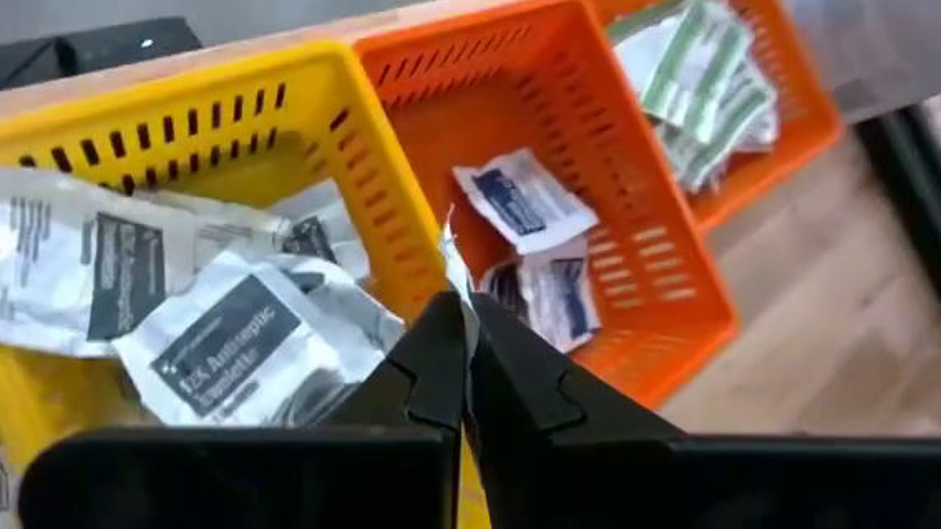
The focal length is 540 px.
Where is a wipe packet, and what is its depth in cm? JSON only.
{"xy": [87, 256], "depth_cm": 13.2}
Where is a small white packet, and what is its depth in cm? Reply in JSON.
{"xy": [536, 214], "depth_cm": 23.1}
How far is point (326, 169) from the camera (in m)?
0.19
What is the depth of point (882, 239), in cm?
39.6
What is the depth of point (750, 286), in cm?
31.7
